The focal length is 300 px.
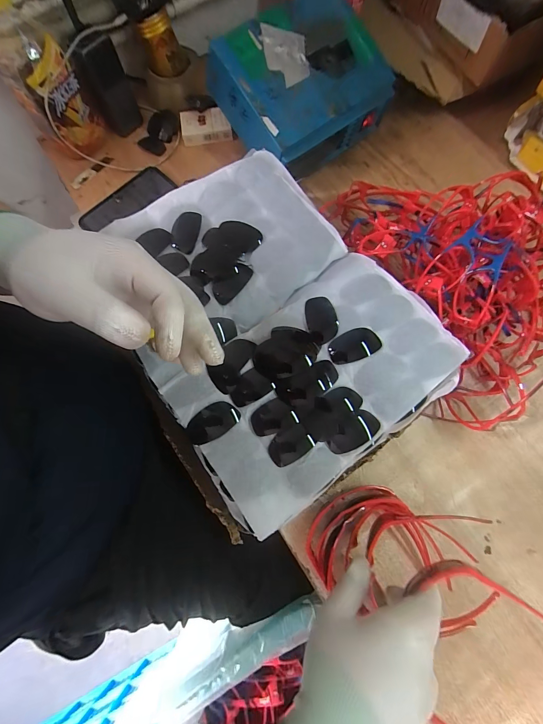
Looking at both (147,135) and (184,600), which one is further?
(147,135)

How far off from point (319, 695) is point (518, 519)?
0.33 metres

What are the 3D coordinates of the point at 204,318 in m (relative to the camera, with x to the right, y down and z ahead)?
(-0.048, -0.031, 0.217)

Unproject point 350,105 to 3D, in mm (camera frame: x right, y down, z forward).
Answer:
(125, -403, 478)

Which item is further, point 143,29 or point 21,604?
point 143,29

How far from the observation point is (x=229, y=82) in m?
0.45

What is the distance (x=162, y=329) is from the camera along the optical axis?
7.56 inches

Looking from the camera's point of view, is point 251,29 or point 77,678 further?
point 77,678

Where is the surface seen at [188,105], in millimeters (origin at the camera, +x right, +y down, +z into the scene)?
(-152, -467, 552)

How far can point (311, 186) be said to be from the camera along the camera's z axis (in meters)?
0.53

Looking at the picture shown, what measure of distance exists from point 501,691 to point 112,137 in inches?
38.84

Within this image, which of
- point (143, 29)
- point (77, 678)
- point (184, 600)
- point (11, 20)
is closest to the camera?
point (184, 600)

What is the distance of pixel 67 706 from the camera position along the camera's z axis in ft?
3.17

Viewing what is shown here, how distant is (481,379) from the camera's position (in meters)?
0.43

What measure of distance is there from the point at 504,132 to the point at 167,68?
0.60m

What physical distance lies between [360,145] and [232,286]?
0.43m

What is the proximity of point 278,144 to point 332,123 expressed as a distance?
3.66 inches

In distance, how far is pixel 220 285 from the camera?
1.178 feet

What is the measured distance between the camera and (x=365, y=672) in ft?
0.73

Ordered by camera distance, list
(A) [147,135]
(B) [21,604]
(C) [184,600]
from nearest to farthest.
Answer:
(B) [21,604]
(C) [184,600]
(A) [147,135]

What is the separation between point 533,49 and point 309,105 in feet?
1.38

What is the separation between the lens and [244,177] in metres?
0.39

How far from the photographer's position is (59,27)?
0.46 m
